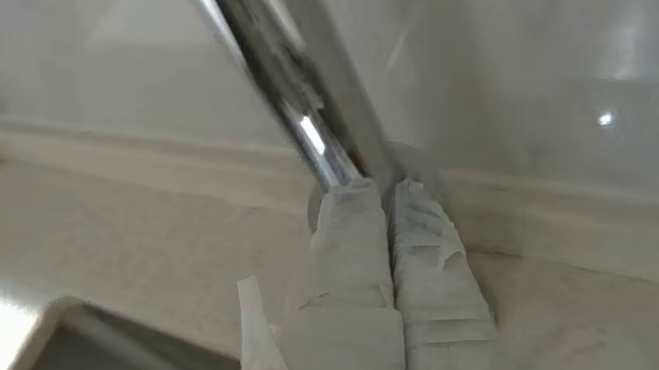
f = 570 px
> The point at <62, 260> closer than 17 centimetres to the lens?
No
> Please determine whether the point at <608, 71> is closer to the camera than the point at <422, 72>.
Yes
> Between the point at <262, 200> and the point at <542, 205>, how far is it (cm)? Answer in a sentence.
The distance is about 16.4 centimetres.
